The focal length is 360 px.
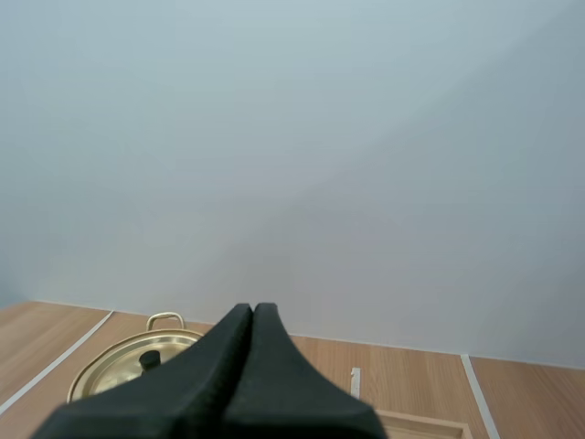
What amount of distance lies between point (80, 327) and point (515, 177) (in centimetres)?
71.5

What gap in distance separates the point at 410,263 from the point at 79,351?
1.743 ft

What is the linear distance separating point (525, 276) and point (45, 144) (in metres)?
0.744

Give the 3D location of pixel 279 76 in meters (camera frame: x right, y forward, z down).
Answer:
(-0.020, 0.451, -0.187)

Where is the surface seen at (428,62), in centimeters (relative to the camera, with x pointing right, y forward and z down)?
(15.7, 41.4, -18.9)

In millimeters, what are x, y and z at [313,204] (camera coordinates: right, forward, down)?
(27, 508, -26)

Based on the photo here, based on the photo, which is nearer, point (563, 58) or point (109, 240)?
point (563, 58)

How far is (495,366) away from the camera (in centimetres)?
52.2

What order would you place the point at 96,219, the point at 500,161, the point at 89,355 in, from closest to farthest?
the point at 500,161, the point at 89,355, the point at 96,219

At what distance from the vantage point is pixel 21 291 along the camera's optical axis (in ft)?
2.261

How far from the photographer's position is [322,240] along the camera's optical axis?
20.70 inches

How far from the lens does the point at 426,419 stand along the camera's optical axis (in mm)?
412

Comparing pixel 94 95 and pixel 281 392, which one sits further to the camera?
pixel 94 95

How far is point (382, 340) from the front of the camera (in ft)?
1.862

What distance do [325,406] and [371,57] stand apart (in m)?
0.441

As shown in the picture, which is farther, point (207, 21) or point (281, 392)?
point (207, 21)

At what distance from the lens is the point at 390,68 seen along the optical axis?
42.4 cm

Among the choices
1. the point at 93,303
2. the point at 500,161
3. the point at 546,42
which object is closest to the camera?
the point at 546,42

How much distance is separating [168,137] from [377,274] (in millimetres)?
366

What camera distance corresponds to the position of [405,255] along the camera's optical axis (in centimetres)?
50.9

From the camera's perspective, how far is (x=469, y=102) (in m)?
0.422

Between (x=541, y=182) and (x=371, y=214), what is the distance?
0.214 metres

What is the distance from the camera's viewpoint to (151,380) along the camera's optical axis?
6.4 centimetres
